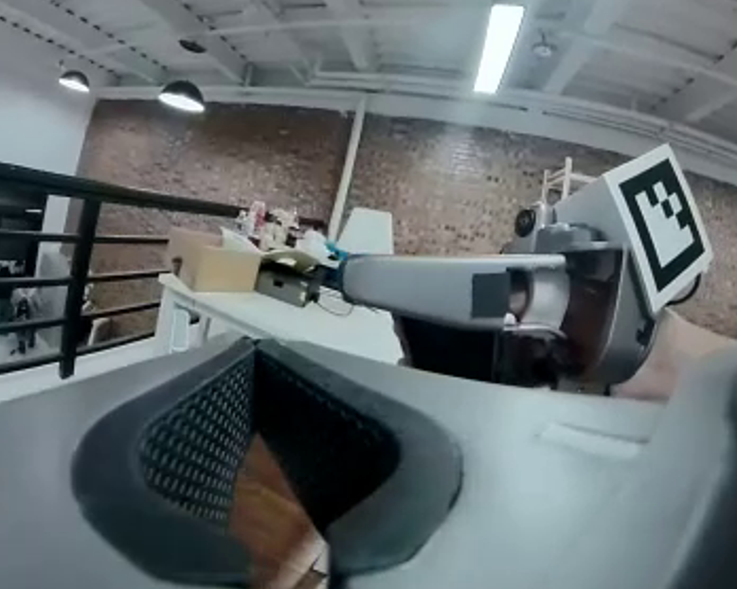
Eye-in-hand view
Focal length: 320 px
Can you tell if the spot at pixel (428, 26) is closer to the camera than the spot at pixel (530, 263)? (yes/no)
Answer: No
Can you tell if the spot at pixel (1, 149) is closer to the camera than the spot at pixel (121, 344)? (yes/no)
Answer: No
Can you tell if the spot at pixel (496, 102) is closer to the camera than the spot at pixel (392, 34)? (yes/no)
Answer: No
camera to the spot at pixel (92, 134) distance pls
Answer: 13.5 feet
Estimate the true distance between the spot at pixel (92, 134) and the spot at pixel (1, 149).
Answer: 6.3 feet
